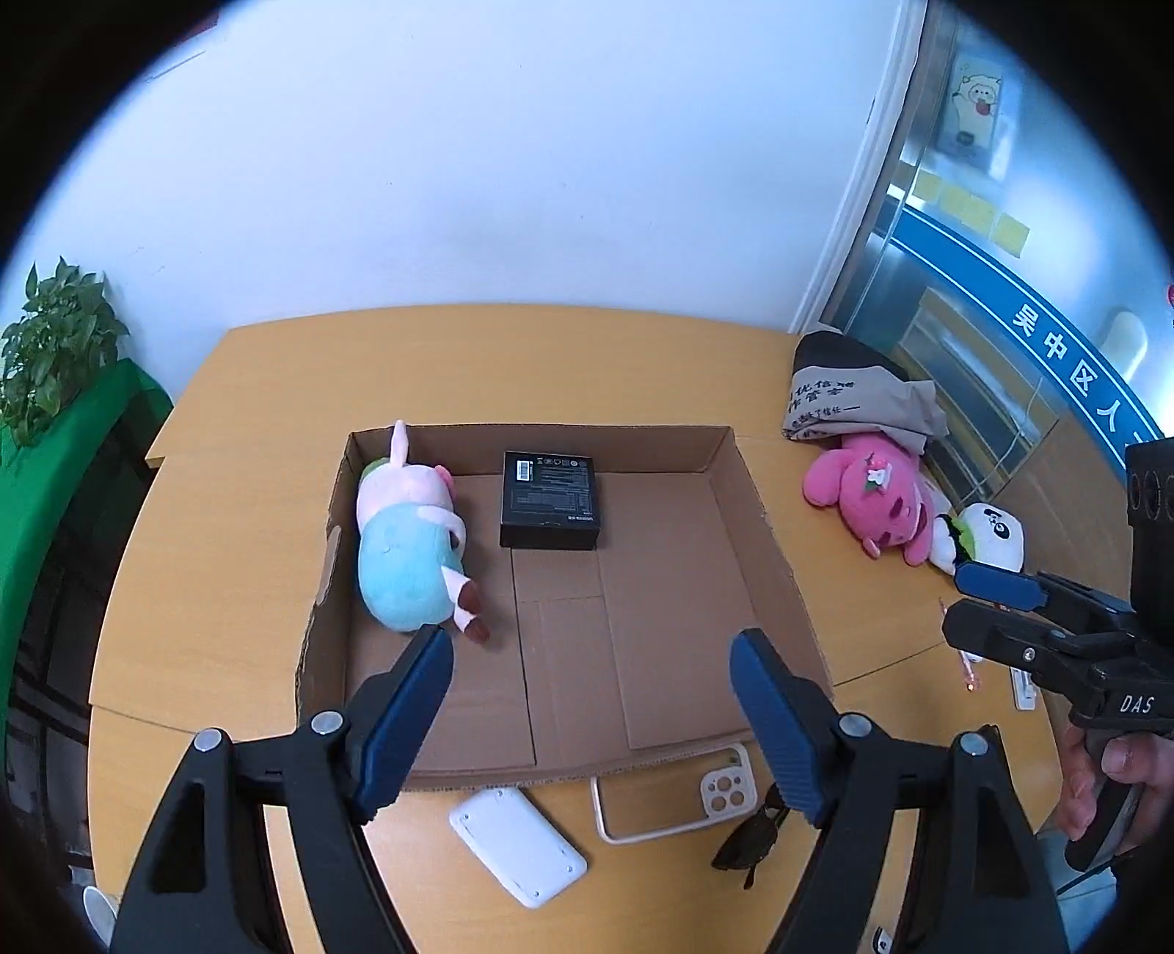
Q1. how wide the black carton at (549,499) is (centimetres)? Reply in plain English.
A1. Side to side, the width of the black carton at (549,499) is about 9.7 cm.

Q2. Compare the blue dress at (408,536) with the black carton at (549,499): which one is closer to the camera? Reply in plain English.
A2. Comparing the blue dress at (408,536) with the black carton at (549,499), the nearer to the camera is the blue dress.

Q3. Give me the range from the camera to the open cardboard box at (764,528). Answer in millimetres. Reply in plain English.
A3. In this image, the depth of the open cardboard box at (764,528) is roughly 447 mm.

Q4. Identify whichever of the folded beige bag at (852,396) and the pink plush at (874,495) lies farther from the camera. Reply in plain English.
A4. Seen from the camera, of the folded beige bag at (852,396) and the pink plush at (874,495) the further one is the folded beige bag.

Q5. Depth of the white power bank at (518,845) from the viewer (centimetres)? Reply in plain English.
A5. The white power bank at (518,845) sits 27.1 cm from the camera.

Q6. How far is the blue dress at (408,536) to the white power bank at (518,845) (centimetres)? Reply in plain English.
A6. Between the blue dress at (408,536) and the white power bank at (518,845), the distance is 25.9 cm.

